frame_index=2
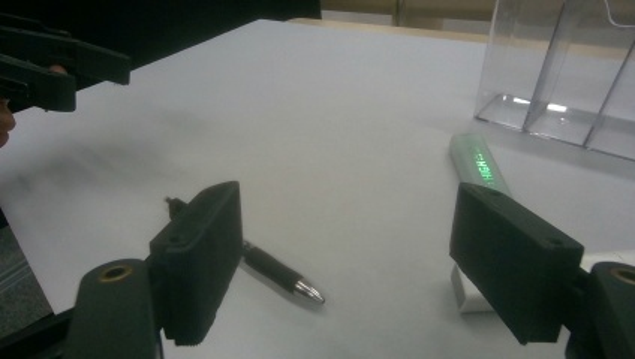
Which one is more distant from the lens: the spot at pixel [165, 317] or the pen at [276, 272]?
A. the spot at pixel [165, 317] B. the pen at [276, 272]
B.
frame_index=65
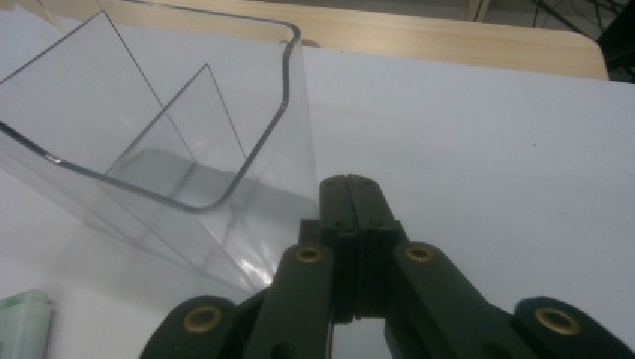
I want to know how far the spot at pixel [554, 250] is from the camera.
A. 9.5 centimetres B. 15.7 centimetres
B.
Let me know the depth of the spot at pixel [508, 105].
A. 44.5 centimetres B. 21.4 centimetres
B.
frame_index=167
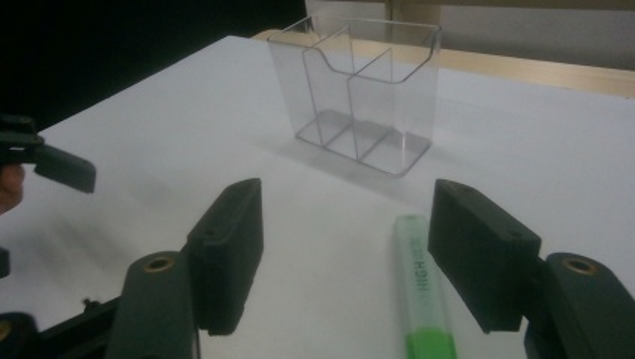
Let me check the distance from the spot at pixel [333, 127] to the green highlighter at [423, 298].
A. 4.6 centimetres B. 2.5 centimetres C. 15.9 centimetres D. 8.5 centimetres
C.
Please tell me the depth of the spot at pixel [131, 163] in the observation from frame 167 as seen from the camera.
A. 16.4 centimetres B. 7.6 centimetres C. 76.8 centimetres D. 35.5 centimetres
D.
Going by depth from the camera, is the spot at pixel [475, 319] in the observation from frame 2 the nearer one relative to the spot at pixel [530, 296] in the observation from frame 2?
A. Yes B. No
B.
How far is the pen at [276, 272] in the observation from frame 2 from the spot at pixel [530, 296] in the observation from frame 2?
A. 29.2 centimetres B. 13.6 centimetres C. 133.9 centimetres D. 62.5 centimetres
B.
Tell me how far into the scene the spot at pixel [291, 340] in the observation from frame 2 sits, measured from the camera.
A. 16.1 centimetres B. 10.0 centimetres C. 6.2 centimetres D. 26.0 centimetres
A.
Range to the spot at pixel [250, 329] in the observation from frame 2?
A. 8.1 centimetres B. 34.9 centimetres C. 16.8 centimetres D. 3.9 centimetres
C.
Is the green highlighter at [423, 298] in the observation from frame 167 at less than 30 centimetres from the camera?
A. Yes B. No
A.
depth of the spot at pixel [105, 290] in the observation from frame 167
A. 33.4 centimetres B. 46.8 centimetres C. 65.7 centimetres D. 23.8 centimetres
D.
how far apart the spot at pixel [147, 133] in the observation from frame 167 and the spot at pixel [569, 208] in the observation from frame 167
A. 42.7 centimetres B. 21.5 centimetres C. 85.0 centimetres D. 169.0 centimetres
A.
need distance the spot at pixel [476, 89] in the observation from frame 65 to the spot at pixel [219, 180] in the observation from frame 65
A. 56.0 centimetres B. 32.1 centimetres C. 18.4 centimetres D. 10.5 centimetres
C.
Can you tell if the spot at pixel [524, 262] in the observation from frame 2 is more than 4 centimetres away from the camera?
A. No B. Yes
B.
